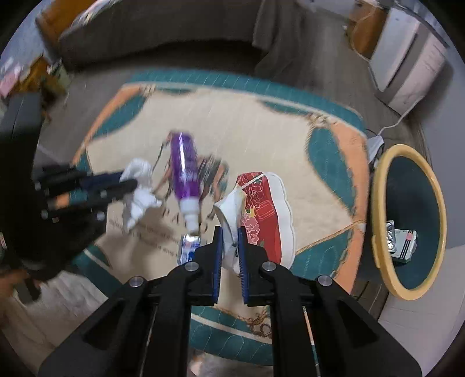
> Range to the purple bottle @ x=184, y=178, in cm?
20.1 cm from the camera.
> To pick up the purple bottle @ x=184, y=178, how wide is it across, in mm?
Just about 32 mm.
